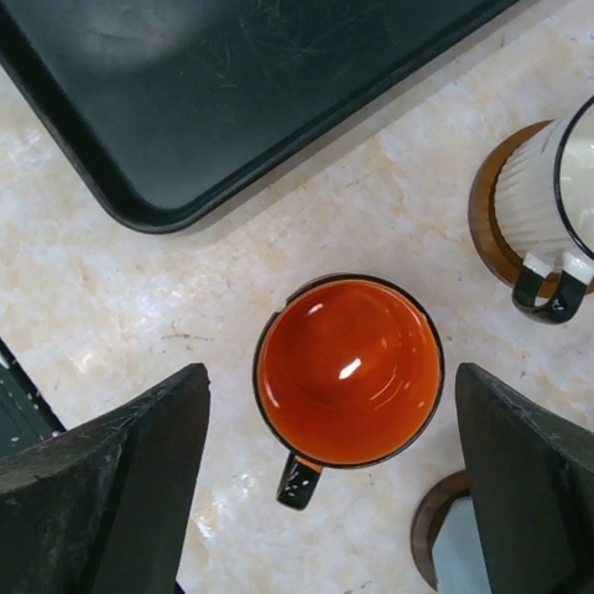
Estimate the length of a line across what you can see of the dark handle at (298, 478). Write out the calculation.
True span ~ 2.4 cm
Edges: (288, 505), (306, 461)
Span in the image = sqrt((306 - 288)**2 + (505 - 461)**2) = 48 px
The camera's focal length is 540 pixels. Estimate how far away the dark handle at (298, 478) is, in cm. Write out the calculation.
Depth = focal length * true span / span in the image = 540 * 2.4 / 48 = 27.0 cm
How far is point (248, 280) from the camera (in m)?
0.331
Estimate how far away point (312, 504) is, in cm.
34.1
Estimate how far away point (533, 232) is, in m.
0.270
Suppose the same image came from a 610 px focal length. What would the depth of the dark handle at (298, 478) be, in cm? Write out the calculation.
Depth = focal length * true span / span in the image = 610 * 2.4 / 48 = 30.5 cm
